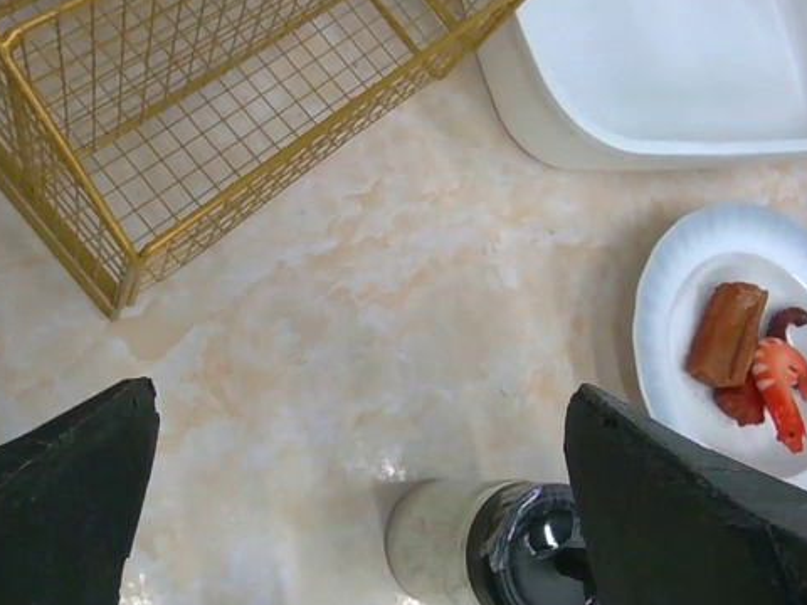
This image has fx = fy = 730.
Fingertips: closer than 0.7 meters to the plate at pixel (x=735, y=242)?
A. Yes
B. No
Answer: A
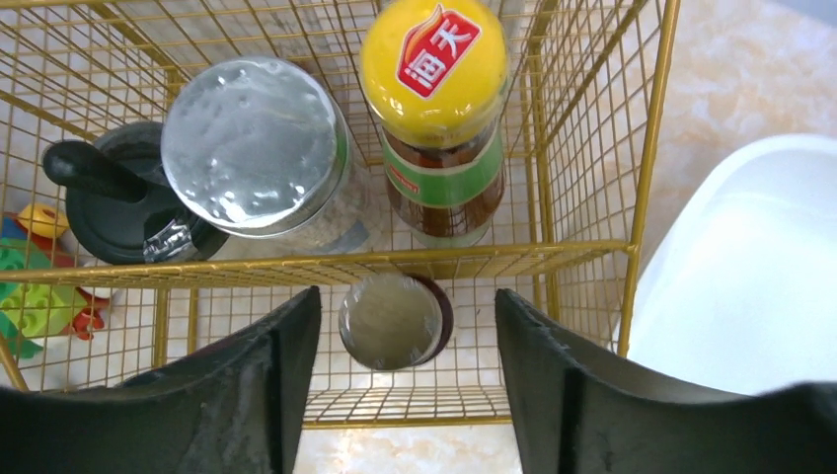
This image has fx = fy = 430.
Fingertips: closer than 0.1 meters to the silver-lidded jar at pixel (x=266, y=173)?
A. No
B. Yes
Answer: B
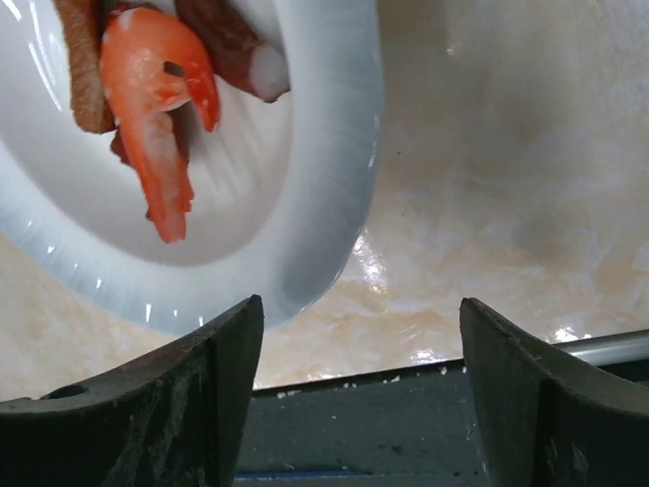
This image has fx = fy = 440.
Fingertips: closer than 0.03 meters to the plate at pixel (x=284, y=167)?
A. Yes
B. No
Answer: B
